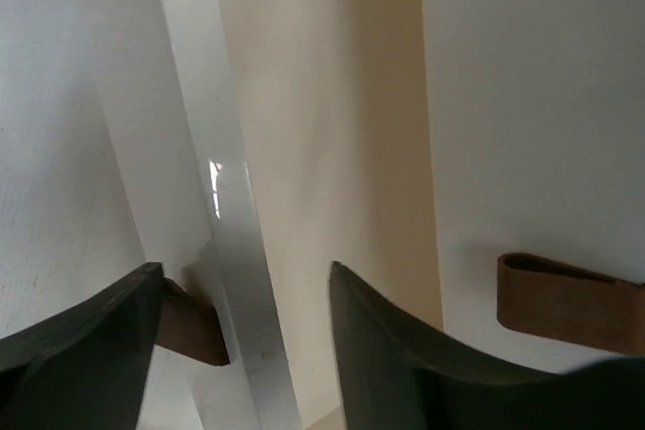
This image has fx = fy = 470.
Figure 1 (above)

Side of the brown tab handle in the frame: right.
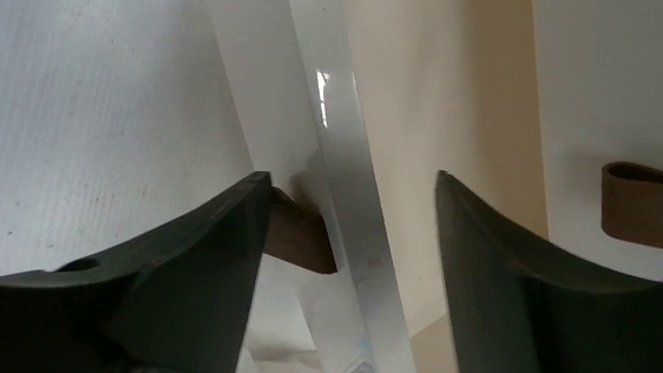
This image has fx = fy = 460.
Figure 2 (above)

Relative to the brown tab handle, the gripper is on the left.
